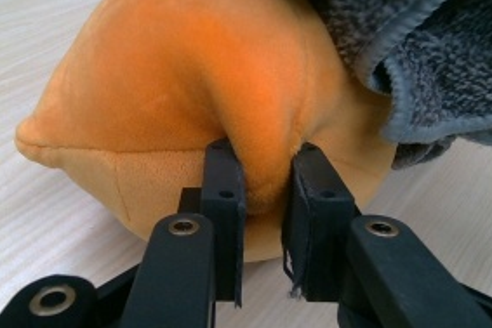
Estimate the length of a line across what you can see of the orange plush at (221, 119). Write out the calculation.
Physical size ≈ 8.8 cm
Edges: (140, 235), (306, 1)
Size in pixels = √((306 - 140)² + (235 - 1)²) = 287 px
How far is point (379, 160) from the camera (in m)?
0.121
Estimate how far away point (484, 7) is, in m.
0.113
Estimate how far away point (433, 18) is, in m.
0.114
